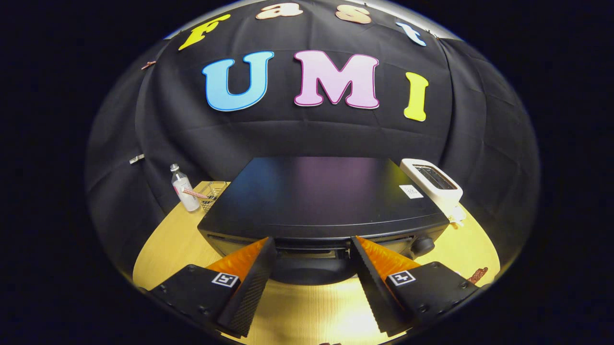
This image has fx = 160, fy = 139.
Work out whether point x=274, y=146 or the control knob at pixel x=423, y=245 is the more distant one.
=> Point x=274, y=146
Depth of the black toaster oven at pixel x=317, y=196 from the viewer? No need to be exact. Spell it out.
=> One hundred ninety-seven millimetres
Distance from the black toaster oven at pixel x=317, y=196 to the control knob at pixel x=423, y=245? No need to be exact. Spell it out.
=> One hundred sixty millimetres
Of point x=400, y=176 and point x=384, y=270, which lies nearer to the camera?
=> Point x=384, y=270
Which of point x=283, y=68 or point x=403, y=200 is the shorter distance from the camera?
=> Point x=403, y=200
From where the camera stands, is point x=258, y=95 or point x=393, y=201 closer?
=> Point x=393, y=201
